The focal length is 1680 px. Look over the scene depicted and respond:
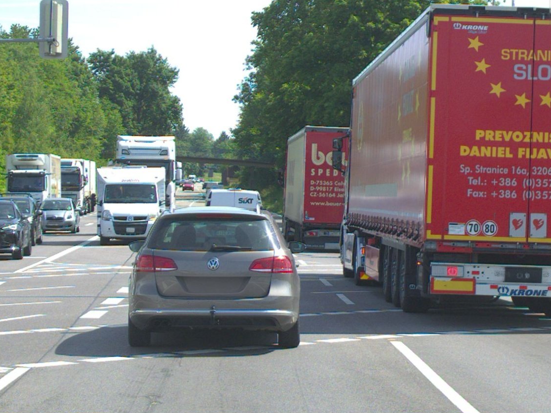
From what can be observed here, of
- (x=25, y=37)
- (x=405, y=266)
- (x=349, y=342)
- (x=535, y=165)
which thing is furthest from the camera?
(x=25, y=37)

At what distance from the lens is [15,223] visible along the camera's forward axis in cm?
4249

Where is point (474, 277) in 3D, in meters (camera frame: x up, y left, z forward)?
(-0.87, -2.43, 20.60)

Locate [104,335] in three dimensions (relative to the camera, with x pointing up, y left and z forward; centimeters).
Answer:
(-145, 194, 1906)

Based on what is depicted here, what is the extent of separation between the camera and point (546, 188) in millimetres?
20404

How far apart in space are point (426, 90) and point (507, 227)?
312cm

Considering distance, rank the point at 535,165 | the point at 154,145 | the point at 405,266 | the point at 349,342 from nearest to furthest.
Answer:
the point at 349,342 < the point at 535,165 < the point at 405,266 < the point at 154,145

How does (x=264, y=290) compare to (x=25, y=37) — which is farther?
(x=25, y=37)

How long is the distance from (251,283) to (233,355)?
1.03 metres

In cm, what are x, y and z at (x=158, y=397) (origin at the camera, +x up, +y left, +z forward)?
(-147, 91, 1309)

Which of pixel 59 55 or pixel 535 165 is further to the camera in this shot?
pixel 59 55

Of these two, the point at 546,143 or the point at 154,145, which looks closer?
the point at 546,143

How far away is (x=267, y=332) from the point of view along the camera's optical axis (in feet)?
53.3

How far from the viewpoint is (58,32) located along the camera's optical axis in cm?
3834

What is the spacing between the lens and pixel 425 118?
895 inches

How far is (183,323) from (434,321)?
20.3ft

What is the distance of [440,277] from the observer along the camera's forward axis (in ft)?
69.1

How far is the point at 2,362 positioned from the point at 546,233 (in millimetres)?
7551

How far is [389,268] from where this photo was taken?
2808cm

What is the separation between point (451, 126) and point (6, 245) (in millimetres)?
24022

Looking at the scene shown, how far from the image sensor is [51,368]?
598 inches

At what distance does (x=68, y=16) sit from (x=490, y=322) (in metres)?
18.9

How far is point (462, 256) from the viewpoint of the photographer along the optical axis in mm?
20901
